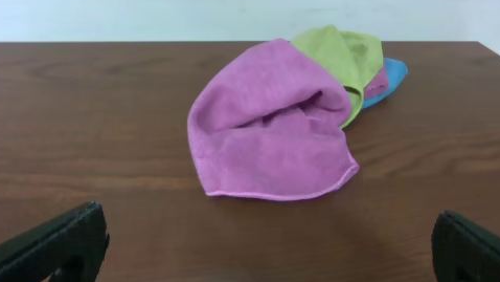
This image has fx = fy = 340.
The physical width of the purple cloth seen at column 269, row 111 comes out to 17 cm.
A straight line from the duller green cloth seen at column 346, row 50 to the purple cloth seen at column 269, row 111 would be 15 cm long.
